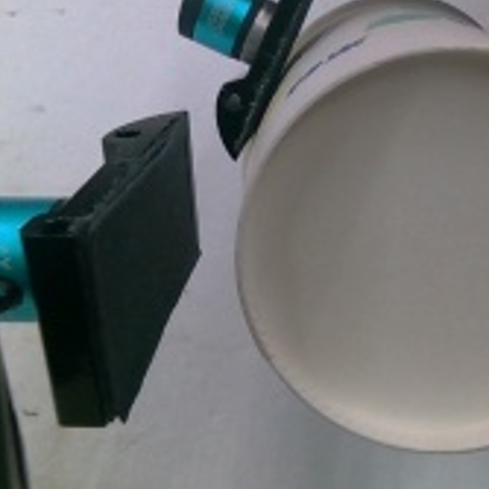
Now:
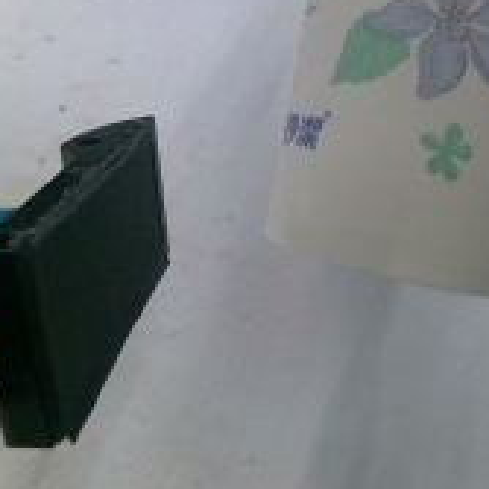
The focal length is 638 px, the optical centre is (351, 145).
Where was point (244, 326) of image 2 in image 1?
[211, 419]
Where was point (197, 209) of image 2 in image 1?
hidden
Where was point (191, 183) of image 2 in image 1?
hidden
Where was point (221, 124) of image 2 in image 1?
hidden
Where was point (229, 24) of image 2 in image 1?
[164, 51]
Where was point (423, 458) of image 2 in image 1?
out of view
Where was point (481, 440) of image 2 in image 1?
out of view
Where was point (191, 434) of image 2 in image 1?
out of view
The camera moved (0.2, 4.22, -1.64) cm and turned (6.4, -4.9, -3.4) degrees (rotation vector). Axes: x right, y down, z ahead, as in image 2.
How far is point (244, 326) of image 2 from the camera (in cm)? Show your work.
Match in image 1: (211, 419)
Lens distortion: small
Without the rotation = (211, 419) rotated by (-6.4, 4.9, 3.4) degrees = (242, 495)
Parallax in y = 495 − 326 = 169 px
Pixels from centre = 495 − 145 = 350 px
Depth = (focal length × move down − pixels from centre × move ahead) ÷ parallax = (638 × 4.22 − 350 × (-1.64)) ÷ 169 = (2692.36 − (-574)) ÷ 169 = 3266.36 ÷ 169 = 19.3 cm
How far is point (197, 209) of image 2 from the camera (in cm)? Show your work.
Match in image 1: hidden, so can't triangulate
Estimated depth ≈ 21.9 cm
